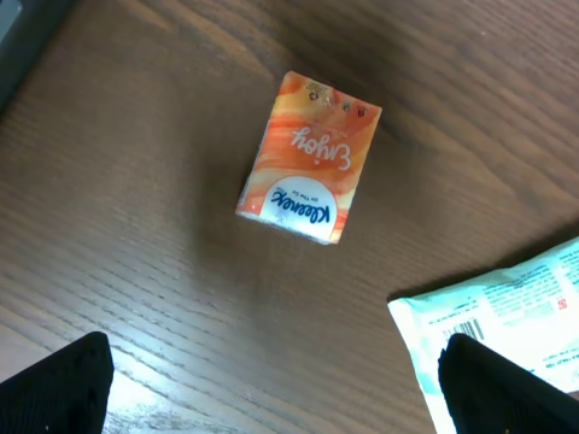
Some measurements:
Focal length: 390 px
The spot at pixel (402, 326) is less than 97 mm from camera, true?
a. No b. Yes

a. No

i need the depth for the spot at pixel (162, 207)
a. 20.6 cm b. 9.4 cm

a. 20.6 cm

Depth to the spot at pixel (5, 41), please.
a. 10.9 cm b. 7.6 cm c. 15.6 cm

c. 15.6 cm

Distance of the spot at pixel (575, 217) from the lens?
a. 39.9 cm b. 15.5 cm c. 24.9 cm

c. 24.9 cm

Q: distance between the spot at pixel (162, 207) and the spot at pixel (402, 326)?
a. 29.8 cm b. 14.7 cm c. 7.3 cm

b. 14.7 cm

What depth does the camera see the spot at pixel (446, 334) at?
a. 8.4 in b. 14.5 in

a. 8.4 in

